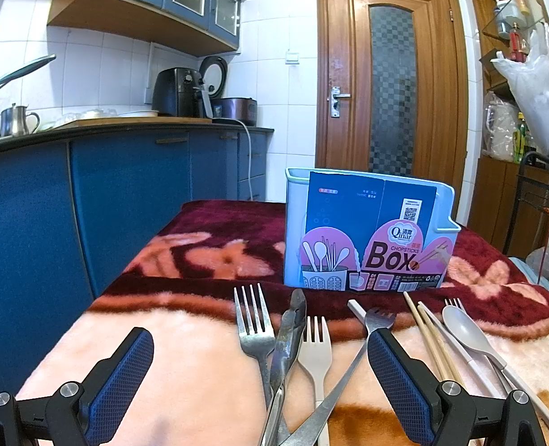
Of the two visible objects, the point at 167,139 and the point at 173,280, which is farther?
the point at 167,139

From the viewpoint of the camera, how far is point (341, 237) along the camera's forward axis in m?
0.236

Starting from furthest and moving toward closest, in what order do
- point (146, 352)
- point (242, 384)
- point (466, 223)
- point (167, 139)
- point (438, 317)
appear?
1. point (466, 223)
2. point (167, 139)
3. point (438, 317)
4. point (242, 384)
5. point (146, 352)

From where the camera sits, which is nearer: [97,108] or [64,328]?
[64,328]

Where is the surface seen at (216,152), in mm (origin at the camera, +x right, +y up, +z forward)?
(-233, 292, 1087)

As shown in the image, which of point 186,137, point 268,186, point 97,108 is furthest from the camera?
point 268,186

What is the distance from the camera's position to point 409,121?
4.298ft

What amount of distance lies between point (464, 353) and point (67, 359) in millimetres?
303

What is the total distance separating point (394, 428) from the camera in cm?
11.3

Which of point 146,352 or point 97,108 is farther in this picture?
point 97,108

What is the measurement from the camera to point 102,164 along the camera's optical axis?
56.7cm

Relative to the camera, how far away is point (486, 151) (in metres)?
1.023

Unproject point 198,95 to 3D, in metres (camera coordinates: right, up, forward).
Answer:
(-0.332, 0.582, 1.124)

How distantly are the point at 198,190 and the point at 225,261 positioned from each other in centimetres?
73.4

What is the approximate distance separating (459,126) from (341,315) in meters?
1.524

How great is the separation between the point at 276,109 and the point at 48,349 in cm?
156.0

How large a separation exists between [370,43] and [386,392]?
1651mm

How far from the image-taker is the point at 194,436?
108 millimetres

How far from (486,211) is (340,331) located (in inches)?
48.67

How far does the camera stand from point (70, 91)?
31.89 inches

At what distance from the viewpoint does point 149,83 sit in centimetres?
122.9

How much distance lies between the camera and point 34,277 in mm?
411

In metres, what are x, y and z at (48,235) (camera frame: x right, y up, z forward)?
(-0.481, -0.011, 0.445)
